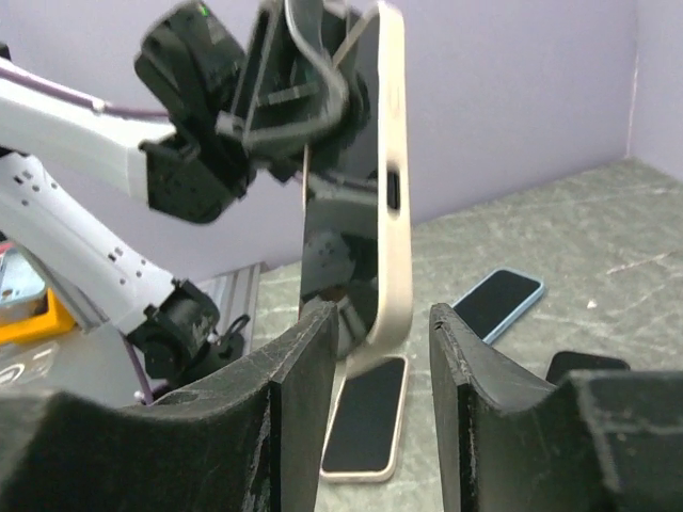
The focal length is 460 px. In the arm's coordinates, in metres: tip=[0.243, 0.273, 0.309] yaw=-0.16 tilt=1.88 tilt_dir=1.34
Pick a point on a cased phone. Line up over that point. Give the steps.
Cased phone: pixel (374, 203)
Where the gripper would land: (384, 311)
Gap right in the picture ≈ 0.003 m
Gap up in the picture ≈ 0.027 m
Picture right, in the arm's axes = (cos(yaw), sin(yaw)) = (cos(-0.16), sin(-0.16)) = (0.987, -0.159)
Picture up, in the arm's axes = (-sin(yaw), cos(yaw)) = (0.159, 0.987)
Move = gap right × picture right + gap up × picture up = 0.003 × (0.987, -0.159) + 0.027 × (0.159, 0.987) = (0.007, 0.026) m
Target = tip + move = (0.243, 0.273) + (0.007, 0.026) = (0.250, 0.299) m
Length of the move = √(0.007² + 0.026²) = 0.027 m
Lined up already (within 0.02 m)? 0.027 ≥ 0.02, so no
